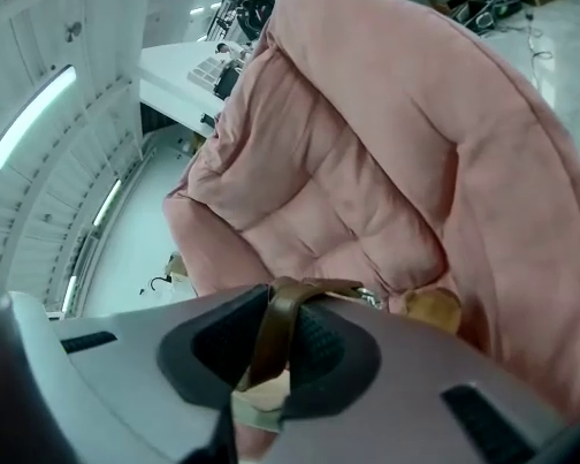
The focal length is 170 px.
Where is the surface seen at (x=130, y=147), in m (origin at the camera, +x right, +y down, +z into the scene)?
(-3.665, -1.822, 2.739)

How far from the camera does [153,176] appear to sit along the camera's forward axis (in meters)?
3.620

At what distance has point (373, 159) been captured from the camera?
0.228 m

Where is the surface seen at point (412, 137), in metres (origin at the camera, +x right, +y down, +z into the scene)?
(0.128, -0.091, 0.144)

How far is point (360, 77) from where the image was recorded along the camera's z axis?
138mm

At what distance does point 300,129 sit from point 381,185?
149 mm

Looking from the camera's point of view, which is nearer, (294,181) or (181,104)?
(294,181)

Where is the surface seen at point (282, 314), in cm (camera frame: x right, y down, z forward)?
(-0.4, 4.7, 9.7)

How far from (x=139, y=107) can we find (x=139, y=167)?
5.857ft

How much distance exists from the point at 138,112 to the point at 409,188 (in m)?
4.304

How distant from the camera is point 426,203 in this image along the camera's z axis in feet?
0.628

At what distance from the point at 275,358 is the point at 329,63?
0.291 meters

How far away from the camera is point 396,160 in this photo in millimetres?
186

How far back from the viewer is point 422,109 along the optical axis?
114mm

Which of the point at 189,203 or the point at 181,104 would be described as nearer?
the point at 189,203

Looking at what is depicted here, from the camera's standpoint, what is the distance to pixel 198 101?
6.108ft

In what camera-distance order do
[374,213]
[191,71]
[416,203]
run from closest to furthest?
[416,203] → [374,213] → [191,71]

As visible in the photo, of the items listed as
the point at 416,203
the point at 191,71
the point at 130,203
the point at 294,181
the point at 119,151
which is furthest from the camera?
the point at 130,203

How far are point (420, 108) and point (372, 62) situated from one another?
0.216ft

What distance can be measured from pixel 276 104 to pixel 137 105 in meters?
3.940

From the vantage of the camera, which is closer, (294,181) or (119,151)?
(294,181)

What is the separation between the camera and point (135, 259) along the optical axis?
336.7cm

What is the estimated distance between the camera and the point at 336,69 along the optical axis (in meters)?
0.150
